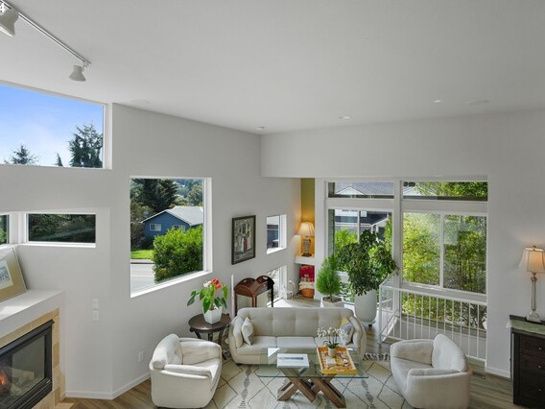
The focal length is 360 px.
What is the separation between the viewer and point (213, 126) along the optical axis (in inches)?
222

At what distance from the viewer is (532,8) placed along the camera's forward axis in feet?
6.26

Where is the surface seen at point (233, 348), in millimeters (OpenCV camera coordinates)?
(-526, 1936, 4791)

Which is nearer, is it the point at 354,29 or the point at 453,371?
the point at 354,29

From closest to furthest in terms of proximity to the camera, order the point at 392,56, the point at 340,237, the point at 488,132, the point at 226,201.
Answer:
the point at 392,56 → the point at 488,132 → the point at 226,201 → the point at 340,237

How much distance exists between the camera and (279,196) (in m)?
7.37

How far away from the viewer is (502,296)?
184 inches

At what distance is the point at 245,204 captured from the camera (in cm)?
635

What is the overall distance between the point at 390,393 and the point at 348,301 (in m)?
2.97

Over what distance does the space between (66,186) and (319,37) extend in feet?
9.75

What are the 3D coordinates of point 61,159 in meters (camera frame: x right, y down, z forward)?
(-2.26, -0.48, 3.79)

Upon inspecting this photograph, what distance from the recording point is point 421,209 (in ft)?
20.1

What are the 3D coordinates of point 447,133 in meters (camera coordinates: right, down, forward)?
(2.46, -0.99, 5.02)

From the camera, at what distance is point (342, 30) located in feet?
7.13

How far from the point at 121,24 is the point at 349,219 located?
585cm

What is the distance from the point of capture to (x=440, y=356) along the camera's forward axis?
167 inches

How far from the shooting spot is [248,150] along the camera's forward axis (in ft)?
21.1

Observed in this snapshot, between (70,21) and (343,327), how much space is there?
179 inches

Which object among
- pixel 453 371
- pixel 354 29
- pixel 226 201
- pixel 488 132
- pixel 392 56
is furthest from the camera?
pixel 226 201

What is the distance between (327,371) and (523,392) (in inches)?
88.5

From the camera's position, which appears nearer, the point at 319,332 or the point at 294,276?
the point at 319,332

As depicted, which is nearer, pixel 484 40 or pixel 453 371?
pixel 484 40

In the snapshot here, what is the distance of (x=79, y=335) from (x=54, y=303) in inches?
19.2
